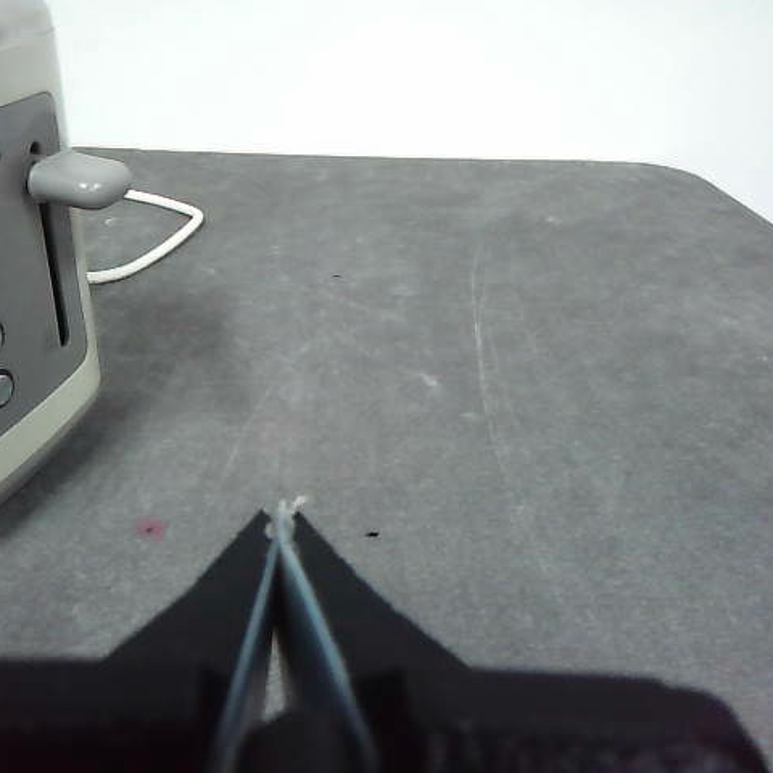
Does the lever span less than 0.7 inches in width?
[A] Yes
[B] No
B
Picture the camera frozen in place: which way must the lever move to reach the horizontal centre of the image?
[A] left
[B] right
B
